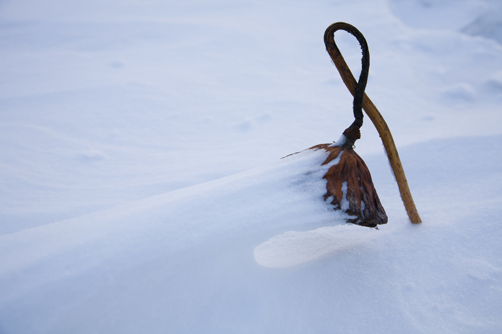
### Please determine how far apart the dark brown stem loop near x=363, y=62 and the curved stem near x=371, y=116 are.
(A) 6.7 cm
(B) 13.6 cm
A

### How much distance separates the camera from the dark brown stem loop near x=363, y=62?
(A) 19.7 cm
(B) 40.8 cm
B

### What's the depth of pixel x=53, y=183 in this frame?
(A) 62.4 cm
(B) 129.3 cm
A

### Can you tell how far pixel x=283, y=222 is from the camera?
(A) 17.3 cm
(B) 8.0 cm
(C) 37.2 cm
C

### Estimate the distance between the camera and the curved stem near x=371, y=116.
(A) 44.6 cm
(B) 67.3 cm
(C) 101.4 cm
A

